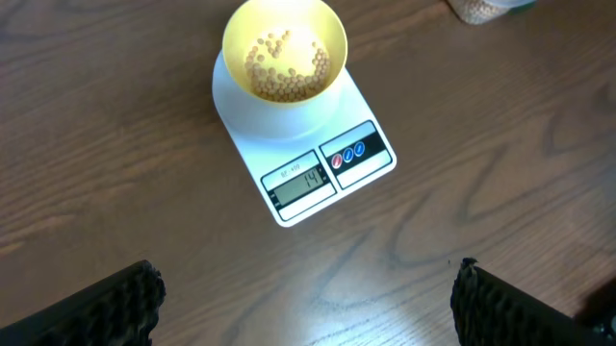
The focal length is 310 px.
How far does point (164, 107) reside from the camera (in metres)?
0.370

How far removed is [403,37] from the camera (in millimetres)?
393

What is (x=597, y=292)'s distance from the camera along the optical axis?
0.347 metres

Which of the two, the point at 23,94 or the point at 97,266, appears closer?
the point at 97,266

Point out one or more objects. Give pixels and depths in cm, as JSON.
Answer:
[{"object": "yellow bowl", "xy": [234, 48], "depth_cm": 31.2}, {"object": "scale", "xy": [371, 153], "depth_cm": 35.0}]

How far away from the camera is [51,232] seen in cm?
34.3

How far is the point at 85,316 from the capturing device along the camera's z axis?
0.067m

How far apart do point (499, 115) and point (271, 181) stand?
0.938ft

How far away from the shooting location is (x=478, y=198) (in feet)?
1.187

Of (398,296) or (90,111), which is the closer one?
(398,296)

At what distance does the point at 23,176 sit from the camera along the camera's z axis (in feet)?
1.156

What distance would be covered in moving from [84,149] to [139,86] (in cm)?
9.7

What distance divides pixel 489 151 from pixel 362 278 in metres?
0.213

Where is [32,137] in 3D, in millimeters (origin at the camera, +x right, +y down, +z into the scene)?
(-324, -41, 360)

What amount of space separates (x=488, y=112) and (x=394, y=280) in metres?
0.232

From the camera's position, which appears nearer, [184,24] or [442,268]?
[442,268]

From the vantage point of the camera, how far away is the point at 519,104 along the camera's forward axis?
1.254ft

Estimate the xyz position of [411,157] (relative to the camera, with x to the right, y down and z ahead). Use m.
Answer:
(0.119, -0.019, 0.368)
